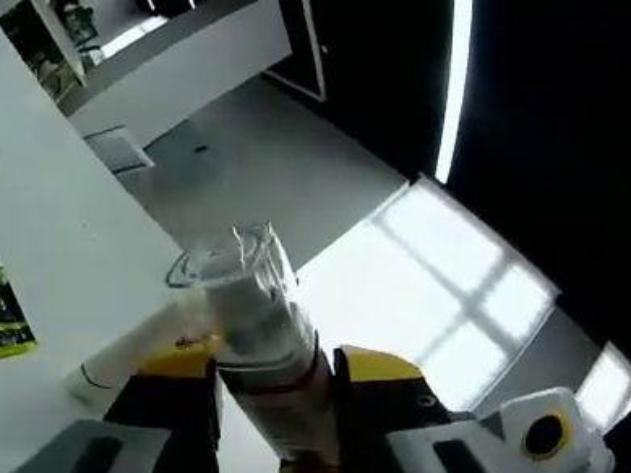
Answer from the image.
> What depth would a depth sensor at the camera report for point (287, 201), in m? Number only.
3.12
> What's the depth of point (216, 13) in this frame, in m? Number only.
2.51
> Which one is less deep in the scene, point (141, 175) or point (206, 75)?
point (206, 75)
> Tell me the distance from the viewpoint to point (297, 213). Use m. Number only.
3.05
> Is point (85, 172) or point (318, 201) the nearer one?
point (85, 172)
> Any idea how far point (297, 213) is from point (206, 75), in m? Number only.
1.53
